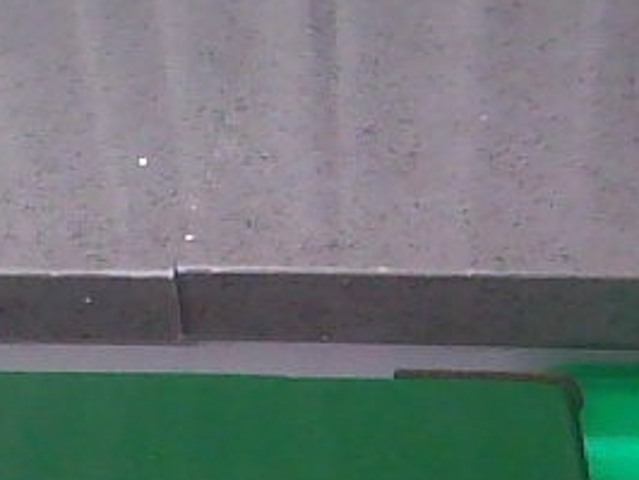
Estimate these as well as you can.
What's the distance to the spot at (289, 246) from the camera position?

about 56.1 cm

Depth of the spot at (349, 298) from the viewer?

about 54.6 cm

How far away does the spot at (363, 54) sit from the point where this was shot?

about 75.9 cm

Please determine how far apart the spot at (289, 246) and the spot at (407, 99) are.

about 17.3 cm

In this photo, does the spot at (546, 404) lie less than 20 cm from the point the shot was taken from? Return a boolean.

false

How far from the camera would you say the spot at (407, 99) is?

about 69.7 cm

